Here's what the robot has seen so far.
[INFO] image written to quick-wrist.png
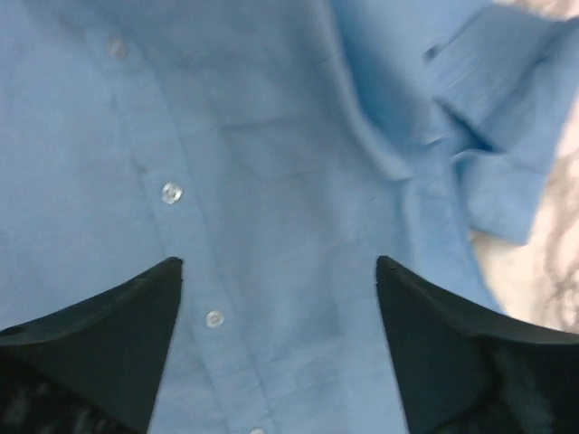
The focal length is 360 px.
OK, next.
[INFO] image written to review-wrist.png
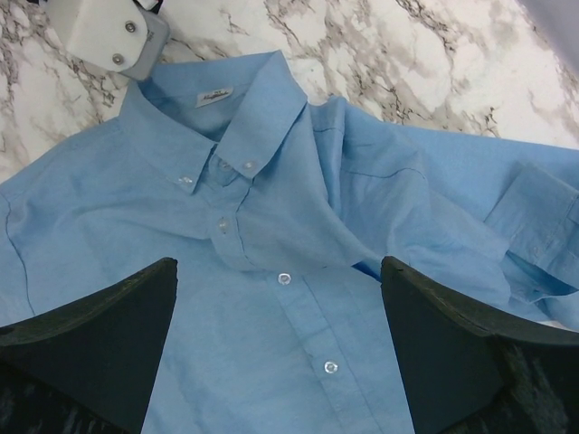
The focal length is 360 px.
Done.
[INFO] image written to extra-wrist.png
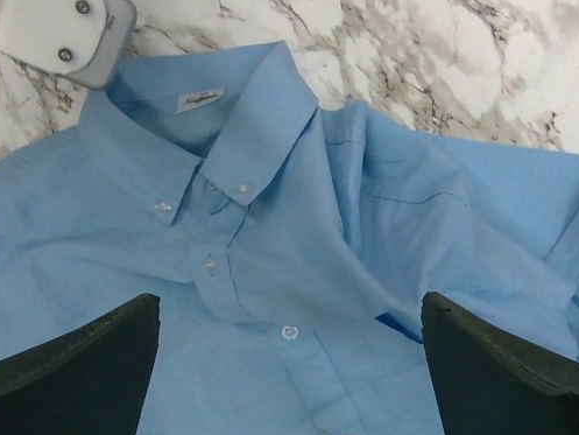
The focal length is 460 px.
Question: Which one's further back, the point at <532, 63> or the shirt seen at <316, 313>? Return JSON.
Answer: {"value": "point at <532, 63>"}

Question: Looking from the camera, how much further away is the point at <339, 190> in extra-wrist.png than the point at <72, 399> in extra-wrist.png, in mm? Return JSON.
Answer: {"value_mm": 175}

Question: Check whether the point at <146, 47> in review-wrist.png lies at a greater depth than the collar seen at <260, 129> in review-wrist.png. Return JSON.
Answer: {"value": false}

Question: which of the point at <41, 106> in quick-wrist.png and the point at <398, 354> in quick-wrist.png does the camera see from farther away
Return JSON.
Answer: {"value": "point at <41, 106> in quick-wrist.png"}

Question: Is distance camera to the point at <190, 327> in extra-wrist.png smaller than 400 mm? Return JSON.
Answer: {"value": true}

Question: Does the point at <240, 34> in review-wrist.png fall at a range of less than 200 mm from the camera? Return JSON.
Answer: {"value": false}

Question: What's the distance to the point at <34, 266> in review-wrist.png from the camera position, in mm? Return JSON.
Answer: {"value_mm": 306}

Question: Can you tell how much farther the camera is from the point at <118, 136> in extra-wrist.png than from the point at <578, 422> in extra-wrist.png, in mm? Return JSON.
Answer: {"value_mm": 234}

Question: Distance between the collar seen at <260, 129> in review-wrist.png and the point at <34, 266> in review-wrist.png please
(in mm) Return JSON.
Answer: {"value_mm": 231}

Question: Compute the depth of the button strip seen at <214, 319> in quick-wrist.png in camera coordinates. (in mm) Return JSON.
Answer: {"value_mm": 229}

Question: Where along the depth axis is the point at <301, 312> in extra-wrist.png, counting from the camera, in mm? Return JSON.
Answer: {"value_mm": 246}

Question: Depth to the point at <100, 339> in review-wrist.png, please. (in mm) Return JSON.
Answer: {"value_mm": 89}

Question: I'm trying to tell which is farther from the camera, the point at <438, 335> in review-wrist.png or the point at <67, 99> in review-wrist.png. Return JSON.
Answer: {"value": "point at <67, 99> in review-wrist.png"}

